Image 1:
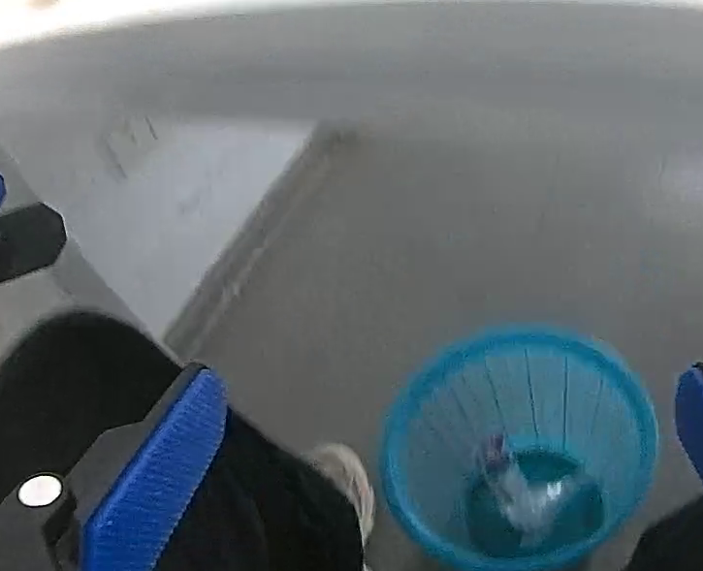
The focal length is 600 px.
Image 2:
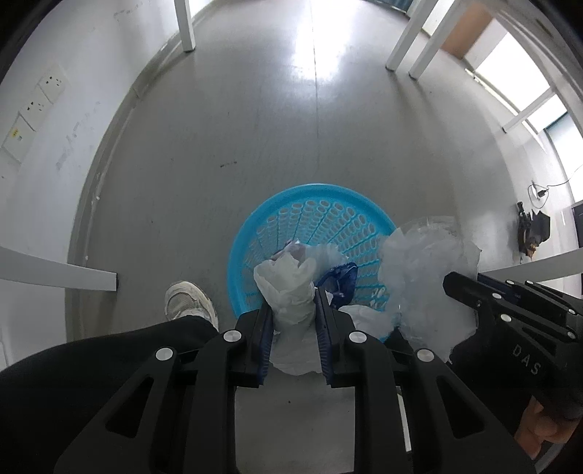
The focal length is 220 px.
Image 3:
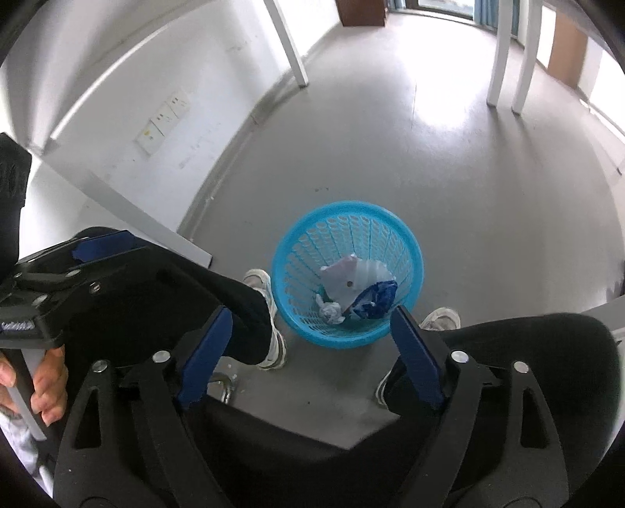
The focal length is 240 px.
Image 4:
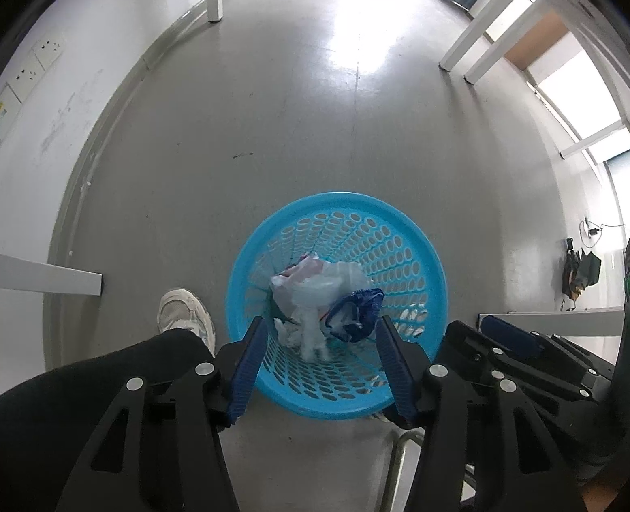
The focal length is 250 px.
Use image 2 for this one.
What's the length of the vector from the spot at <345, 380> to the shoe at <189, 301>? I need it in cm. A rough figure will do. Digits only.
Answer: 43
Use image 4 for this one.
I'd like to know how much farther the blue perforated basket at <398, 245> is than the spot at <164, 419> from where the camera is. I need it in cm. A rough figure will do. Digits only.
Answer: 26
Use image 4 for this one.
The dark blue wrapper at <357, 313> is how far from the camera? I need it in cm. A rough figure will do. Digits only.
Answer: 40
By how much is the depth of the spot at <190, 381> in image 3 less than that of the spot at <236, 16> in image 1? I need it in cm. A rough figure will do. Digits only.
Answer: 10
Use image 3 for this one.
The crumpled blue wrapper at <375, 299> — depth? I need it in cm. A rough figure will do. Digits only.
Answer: 49
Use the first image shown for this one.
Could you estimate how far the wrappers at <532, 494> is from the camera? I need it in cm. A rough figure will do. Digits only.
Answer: 71
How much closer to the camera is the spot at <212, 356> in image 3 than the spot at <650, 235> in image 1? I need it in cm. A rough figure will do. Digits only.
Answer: 82
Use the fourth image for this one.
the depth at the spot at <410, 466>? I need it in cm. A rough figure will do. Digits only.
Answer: 45
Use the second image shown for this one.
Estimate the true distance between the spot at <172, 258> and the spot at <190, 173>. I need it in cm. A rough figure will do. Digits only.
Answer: 24
